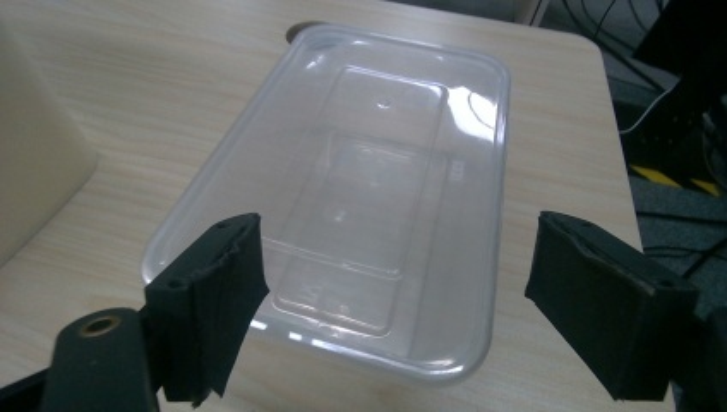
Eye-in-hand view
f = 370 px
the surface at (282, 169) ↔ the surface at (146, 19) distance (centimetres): 22.3
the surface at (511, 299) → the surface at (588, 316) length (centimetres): 12.6
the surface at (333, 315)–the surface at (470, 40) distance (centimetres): 28.1
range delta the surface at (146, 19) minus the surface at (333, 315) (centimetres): 14.7
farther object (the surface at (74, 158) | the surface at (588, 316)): surface at (74, 158)
